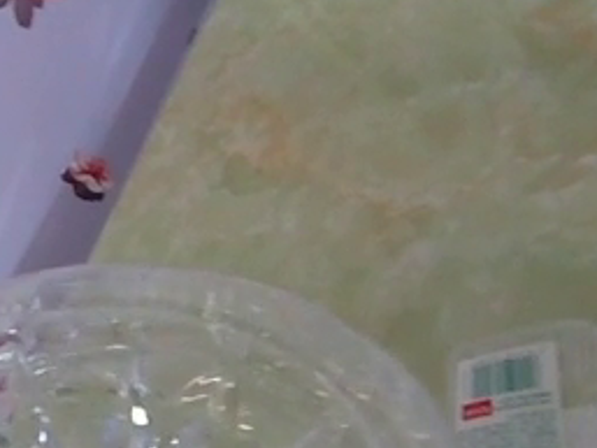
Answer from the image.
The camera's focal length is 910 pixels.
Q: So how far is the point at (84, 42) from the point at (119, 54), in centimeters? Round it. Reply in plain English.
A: Straight-line distance, the point at (84, 42) to the point at (119, 54): 3 centimeters.
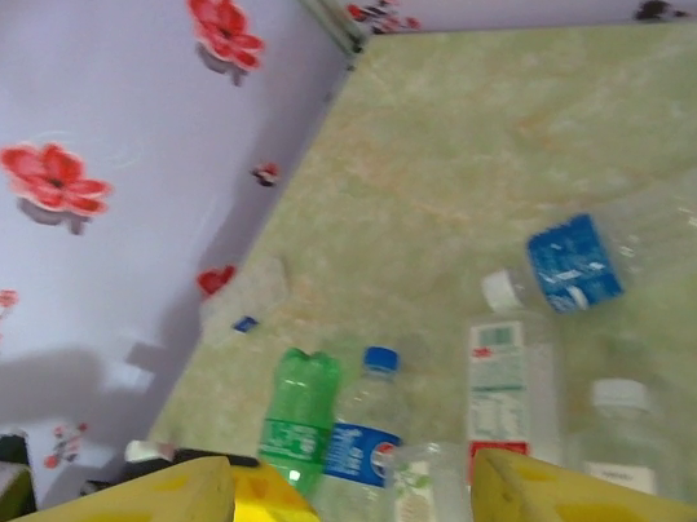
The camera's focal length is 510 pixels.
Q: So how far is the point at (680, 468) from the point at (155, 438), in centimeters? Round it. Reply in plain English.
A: Straight-line distance, the point at (680, 468) to the point at (155, 438): 56 centimeters.
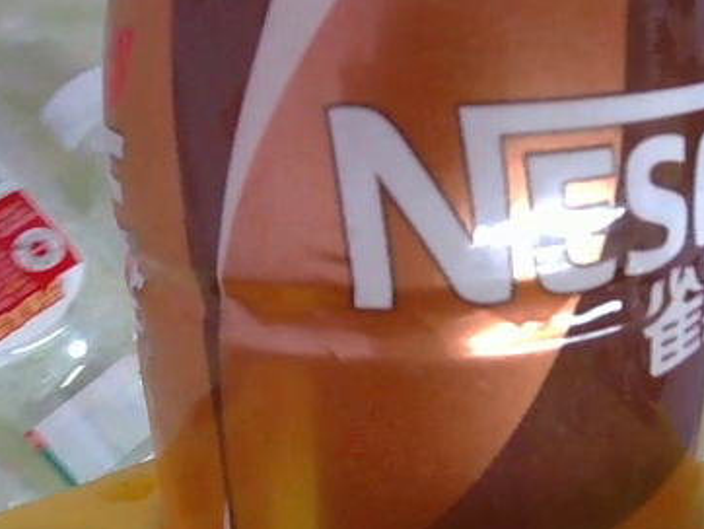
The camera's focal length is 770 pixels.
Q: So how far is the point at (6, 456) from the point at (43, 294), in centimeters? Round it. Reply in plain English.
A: Straight-line distance, the point at (6, 456) to the point at (43, 294): 5 centimeters.
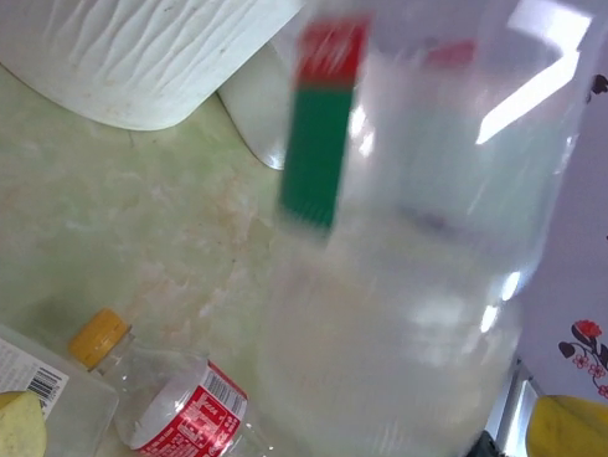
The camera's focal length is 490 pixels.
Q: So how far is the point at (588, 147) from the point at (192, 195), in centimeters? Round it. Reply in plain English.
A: Straight-line distance, the point at (588, 147) to the point at (192, 195): 49 centimeters.
